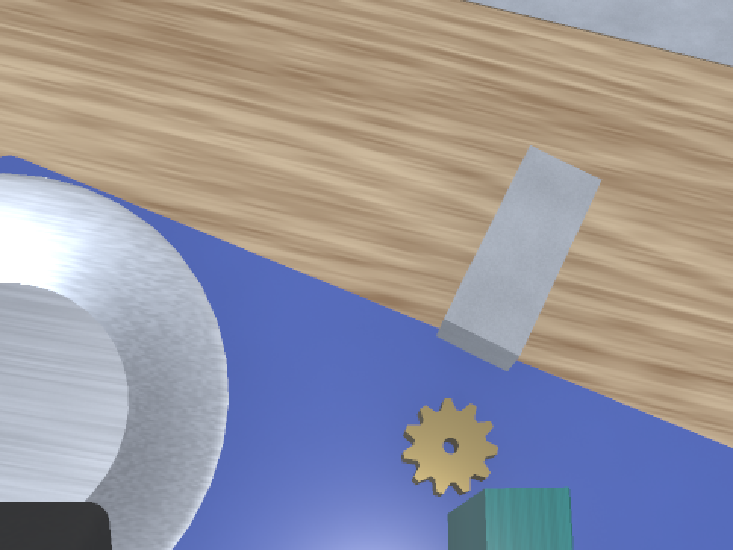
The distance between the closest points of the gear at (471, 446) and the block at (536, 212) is 1.9 cm.
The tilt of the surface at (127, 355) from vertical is 64°.
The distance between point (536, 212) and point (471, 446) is 8.3 cm.
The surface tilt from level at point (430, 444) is 0°.
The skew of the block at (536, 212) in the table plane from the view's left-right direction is 63°.
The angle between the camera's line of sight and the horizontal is 73°.
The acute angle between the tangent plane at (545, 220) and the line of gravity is 90°.
